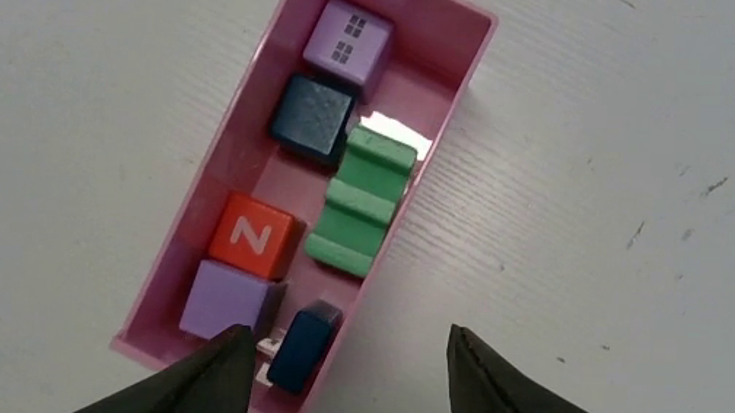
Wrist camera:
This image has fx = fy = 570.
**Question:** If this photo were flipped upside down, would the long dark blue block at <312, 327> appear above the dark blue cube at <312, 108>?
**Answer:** yes

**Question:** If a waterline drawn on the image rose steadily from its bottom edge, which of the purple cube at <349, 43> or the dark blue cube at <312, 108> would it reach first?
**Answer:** the dark blue cube

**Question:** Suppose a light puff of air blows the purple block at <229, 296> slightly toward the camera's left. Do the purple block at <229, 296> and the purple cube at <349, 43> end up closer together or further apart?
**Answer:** further apart

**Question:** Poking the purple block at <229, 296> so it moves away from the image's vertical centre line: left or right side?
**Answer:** right

